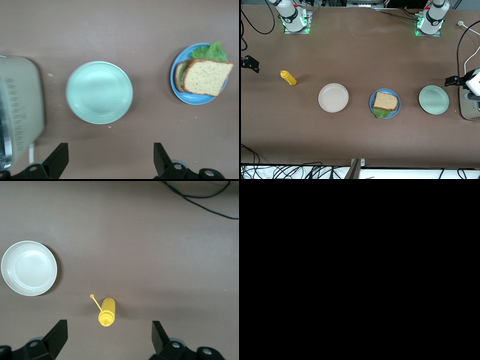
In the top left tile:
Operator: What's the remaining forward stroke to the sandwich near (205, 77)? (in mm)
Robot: 282 millimetres
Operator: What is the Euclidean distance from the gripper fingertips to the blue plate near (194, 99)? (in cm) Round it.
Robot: 43 centimetres
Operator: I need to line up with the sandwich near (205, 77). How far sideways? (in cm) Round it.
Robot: 27 centimetres to the right
